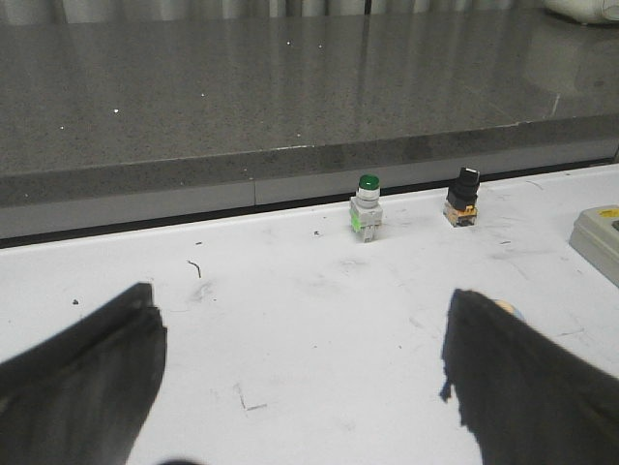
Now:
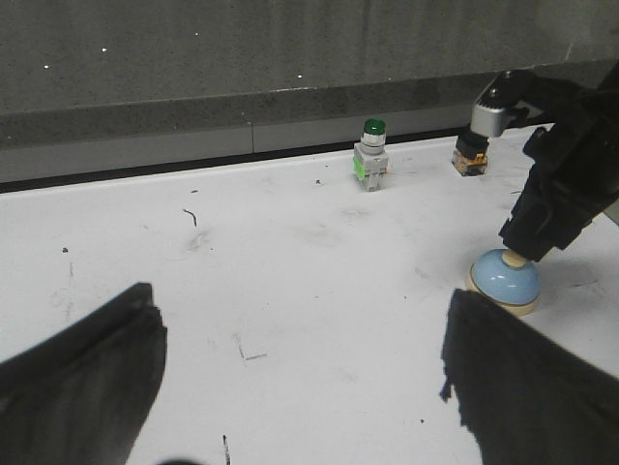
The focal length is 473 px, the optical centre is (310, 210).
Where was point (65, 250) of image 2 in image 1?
[75, 302]
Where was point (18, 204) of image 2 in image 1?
[31, 258]
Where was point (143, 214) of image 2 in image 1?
[150, 266]
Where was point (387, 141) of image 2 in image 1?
[381, 194]
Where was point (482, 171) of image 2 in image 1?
[472, 222]
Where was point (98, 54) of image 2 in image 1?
[110, 115]
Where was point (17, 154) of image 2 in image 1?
[33, 210]
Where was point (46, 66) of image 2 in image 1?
[62, 127]
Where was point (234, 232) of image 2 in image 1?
[236, 283]
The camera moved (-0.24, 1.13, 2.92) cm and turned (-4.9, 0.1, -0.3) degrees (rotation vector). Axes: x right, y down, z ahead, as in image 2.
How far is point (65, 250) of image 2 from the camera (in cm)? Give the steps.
Match in image 1: (75, 302)
Lens distortion: small
With the camera's turn undone = (75, 302) rotated by (4.9, -0.1, 0.3) degrees = (77, 259)
Shift in x = 77 − 65 = 12 px
Pixels from centre = 77 − 310 = -233 px
Depth = (focal length × move right − pixels from centre × move ahead) ÷ shift = (473 × (-0.24) − (-233) × 2.92) ÷ 12 = (-113.52 − (-680.36)) ÷ 12 = 566.84 ÷ 12 = 47.2 cm
